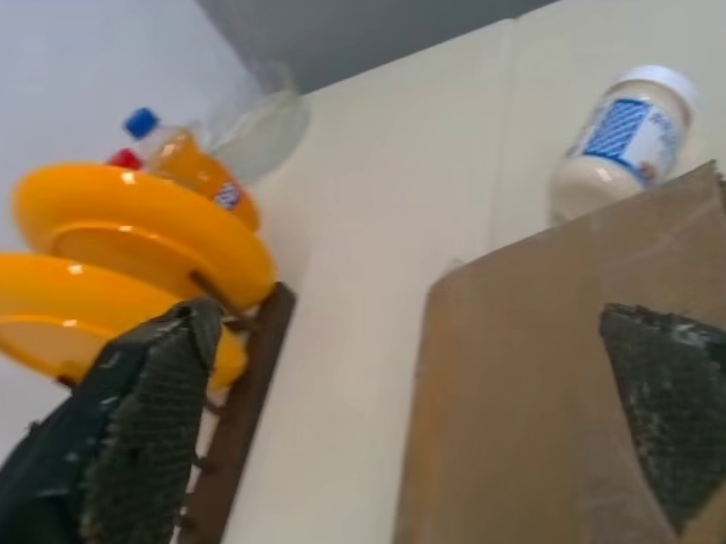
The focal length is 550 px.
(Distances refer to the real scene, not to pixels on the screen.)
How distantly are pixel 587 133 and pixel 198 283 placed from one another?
0.281m

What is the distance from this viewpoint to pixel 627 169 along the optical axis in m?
0.299

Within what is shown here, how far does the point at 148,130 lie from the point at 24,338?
234 mm

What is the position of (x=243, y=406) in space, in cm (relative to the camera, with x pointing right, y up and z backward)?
(-8.6, -9.7, -39.7)

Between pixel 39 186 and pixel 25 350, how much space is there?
0.400 feet

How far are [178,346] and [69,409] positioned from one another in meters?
0.020

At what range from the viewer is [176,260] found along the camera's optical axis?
0.384 metres

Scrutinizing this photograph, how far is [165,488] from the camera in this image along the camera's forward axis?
0.077 metres

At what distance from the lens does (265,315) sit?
44.2 cm

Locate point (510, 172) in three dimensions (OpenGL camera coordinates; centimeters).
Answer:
(11.1, 7.6, -42.2)

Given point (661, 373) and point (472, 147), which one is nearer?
point (661, 373)

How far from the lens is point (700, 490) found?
7.2cm

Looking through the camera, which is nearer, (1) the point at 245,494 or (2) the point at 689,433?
(2) the point at 689,433

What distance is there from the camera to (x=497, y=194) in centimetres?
41.4

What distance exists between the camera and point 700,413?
0.239 feet

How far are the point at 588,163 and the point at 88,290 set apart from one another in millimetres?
287

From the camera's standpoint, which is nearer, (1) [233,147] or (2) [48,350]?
(2) [48,350]

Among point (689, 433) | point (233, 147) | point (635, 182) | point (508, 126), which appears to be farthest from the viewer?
point (233, 147)

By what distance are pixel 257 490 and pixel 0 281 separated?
202 mm

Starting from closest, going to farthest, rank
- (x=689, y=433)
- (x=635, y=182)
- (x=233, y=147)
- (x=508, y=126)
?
(x=689, y=433) < (x=635, y=182) < (x=508, y=126) < (x=233, y=147)

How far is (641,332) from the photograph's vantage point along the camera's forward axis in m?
0.090

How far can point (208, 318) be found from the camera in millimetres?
99

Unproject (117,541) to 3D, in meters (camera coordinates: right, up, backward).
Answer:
(-0.028, -0.031, -0.063)
